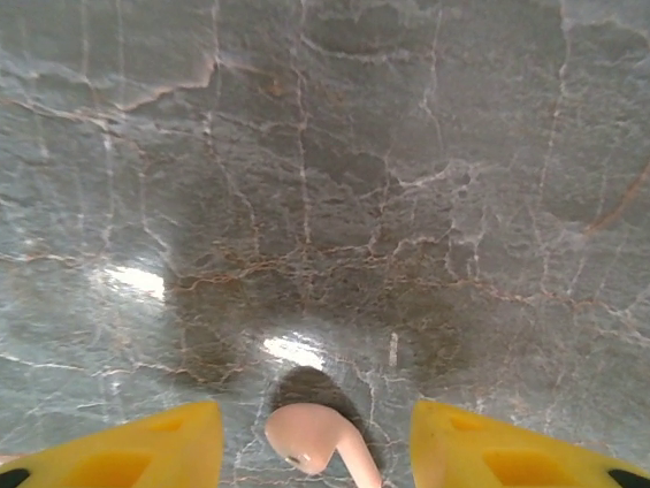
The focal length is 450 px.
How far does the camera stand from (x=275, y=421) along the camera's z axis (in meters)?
0.102

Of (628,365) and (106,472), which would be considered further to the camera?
(628,365)

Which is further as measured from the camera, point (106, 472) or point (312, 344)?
point (312, 344)

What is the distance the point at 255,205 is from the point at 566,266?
0.063 meters

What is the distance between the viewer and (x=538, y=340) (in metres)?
0.096

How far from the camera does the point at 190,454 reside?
0.234 ft

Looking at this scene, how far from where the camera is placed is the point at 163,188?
84 mm

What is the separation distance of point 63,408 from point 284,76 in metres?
0.090

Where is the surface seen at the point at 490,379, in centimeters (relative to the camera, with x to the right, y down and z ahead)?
(3.7, 3.0, 10.0)

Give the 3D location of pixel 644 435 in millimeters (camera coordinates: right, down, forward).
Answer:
(75, 45, 106)

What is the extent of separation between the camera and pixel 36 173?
0.273ft

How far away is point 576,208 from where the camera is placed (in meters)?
0.086

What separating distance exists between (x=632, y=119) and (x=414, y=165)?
3.9 cm

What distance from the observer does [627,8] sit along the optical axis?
74 mm

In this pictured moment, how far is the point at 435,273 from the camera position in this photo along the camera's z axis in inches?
3.58

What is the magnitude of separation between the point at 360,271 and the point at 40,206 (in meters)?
0.064

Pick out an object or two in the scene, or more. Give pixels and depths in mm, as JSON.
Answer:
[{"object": "pink earbud", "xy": [312, 437], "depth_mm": 99}, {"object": "desk", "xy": [311, 152], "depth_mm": 82}]
